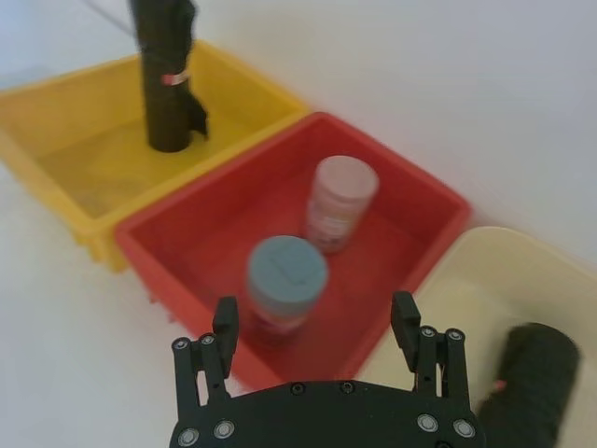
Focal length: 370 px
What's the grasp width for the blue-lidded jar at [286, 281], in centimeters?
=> 5.0 centimeters wide.
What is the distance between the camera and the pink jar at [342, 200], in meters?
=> Somewhere near 0.285 meters.
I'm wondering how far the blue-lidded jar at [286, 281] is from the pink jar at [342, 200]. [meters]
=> About 0.092 meters.
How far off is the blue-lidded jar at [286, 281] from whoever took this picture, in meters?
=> Roughly 0.222 meters from the viewpoint.
